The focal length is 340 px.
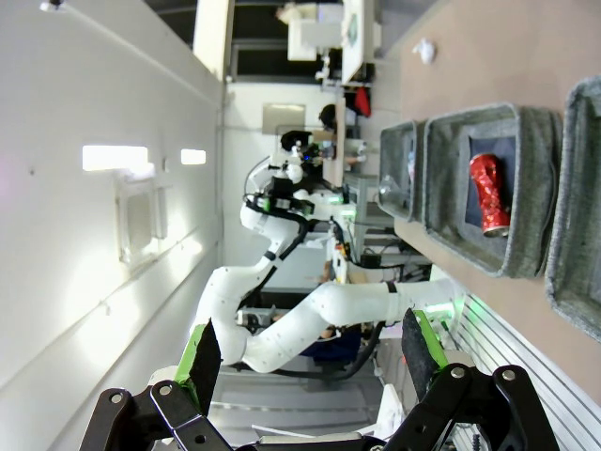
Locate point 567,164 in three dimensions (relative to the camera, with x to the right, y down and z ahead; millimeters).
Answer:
(257, -66, 251)

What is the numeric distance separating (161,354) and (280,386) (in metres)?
1.683

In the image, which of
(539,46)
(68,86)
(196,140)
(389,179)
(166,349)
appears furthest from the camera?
(196,140)

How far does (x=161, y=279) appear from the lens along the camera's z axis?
10.605 ft

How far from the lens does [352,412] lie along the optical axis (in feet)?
12.379

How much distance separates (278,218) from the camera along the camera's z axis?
0.895 metres

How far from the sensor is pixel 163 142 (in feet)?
10.795

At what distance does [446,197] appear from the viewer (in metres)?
0.616

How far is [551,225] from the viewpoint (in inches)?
13.55

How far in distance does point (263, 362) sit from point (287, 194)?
0.481 meters

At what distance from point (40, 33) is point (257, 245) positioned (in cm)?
485.3

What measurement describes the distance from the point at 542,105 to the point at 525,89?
0.158 feet

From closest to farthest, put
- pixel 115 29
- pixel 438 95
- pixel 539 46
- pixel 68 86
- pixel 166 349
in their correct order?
pixel 539 46 < pixel 438 95 < pixel 68 86 < pixel 115 29 < pixel 166 349

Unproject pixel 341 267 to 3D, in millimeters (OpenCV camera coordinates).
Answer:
(328, 255, 2607)

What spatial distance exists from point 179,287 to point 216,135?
271.2cm

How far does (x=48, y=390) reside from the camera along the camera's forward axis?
4.808 ft

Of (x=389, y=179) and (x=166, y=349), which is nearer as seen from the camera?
(x=389, y=179)

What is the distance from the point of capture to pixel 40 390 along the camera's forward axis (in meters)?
1.402

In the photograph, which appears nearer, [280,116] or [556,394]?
[556,394]

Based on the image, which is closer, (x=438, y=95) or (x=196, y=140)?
(x=438, y=95)

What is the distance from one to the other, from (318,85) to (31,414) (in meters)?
6.188

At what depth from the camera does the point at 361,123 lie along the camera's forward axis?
18.699ft

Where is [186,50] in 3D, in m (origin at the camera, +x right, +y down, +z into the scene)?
(-1.384, -2.269, 3.676)
